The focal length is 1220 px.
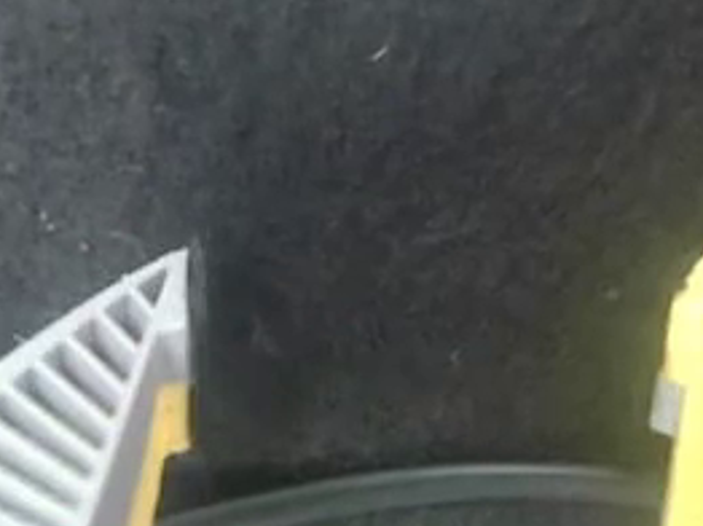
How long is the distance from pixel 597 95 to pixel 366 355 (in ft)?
0.12

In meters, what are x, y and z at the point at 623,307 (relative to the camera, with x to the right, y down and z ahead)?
(0.029, 0.005, 0.132)

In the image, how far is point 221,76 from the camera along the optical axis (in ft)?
0.40

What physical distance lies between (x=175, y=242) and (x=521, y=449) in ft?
0.14

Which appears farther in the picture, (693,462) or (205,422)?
(205,422)

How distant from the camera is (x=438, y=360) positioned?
0.13m

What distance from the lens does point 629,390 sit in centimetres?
13.4

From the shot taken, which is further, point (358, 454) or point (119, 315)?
point (358, 454)

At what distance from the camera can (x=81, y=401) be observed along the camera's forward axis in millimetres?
102

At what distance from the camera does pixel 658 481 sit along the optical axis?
0.450 ft

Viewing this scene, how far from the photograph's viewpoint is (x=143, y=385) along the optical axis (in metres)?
0.10

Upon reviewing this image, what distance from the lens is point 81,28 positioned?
0.12 metres

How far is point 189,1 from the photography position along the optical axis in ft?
0.39

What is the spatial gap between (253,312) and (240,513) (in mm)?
22

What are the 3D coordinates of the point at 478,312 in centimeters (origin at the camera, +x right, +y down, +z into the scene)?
(1.3, 0.5, 13.1)

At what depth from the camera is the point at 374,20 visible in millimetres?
122

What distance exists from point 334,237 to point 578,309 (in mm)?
27

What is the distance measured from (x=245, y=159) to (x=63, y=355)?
0.03m

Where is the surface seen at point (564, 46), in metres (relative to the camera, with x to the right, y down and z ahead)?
(0.022, -0.022, 0.124)

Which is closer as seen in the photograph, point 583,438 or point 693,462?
point 693,462
